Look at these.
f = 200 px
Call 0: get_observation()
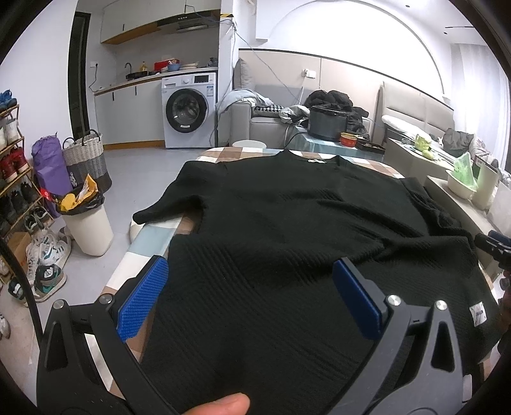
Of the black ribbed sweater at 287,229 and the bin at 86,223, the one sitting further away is the bin.
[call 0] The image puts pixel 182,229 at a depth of 14.1 inches.
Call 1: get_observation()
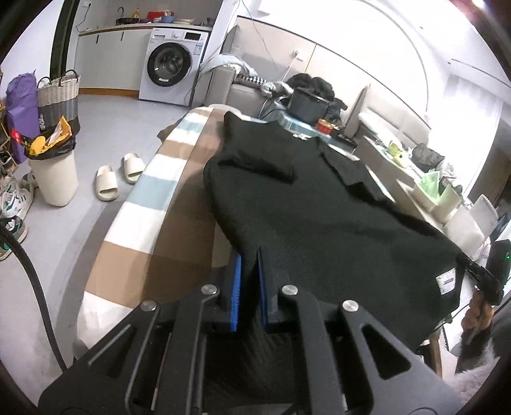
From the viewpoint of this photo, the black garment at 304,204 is 12.9 inches away.
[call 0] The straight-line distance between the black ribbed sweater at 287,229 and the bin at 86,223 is 38.7 inches.
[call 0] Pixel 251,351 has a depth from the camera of 6.7 inches.
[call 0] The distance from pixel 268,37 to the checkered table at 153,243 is 113.3 inches.
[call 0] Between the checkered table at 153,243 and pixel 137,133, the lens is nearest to the checkered table at 153,243.
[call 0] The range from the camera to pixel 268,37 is 77.4 inches.
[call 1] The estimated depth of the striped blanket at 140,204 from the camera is 8.9 inches.
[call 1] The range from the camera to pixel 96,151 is 40.7 inches.
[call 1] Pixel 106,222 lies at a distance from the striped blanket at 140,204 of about 27.5 inches.
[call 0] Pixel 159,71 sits 78.0 inches from the camera.
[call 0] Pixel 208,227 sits 13.5 inches from the camera.
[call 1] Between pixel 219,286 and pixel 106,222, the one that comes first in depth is pixel 219,286.
